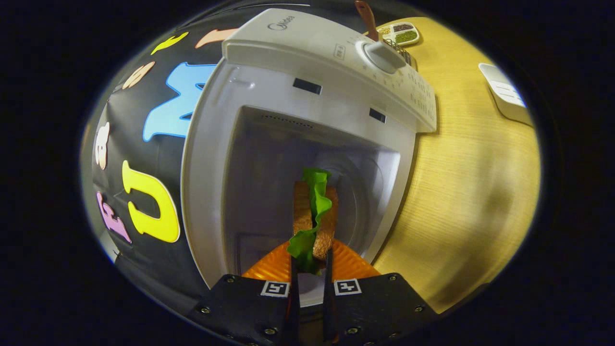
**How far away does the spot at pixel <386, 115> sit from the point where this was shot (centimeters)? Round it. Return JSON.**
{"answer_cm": 14}

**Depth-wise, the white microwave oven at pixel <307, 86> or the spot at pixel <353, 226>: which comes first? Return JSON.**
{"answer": "white microwave oven at pixel <307, 86>"}

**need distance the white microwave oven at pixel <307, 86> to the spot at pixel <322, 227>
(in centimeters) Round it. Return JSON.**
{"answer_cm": 12}

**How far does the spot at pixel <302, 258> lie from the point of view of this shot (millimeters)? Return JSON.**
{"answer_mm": 100}

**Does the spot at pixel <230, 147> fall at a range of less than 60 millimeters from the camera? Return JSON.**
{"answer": false}

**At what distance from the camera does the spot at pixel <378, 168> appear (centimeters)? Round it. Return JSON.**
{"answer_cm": 19}

